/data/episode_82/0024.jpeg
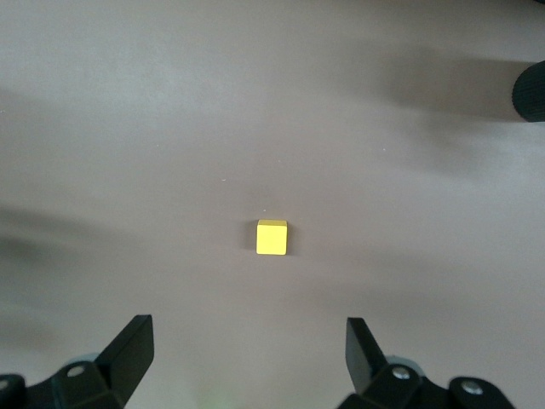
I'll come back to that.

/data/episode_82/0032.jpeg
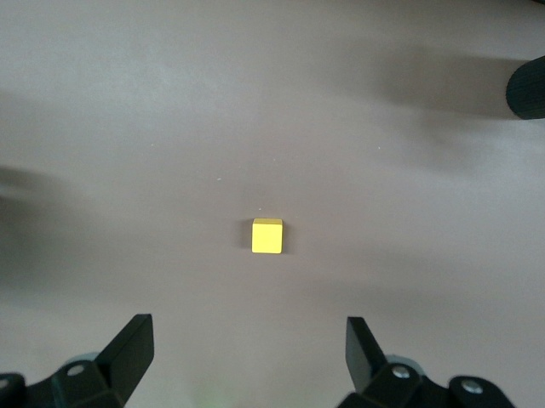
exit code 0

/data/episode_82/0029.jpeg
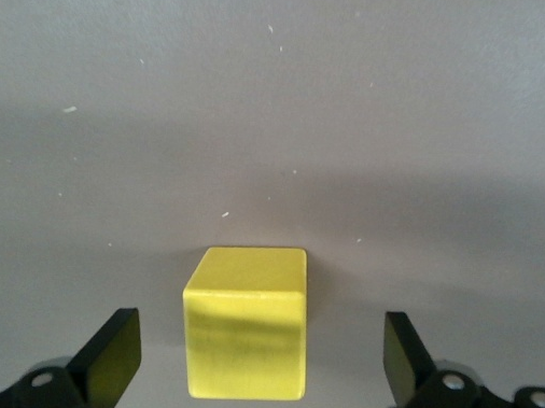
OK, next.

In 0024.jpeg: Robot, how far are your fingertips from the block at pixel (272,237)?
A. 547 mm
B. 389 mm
B

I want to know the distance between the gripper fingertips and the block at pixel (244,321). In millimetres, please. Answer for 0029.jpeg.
9 mm

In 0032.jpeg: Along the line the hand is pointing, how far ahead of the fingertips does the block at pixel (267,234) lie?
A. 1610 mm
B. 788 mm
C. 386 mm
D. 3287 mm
C

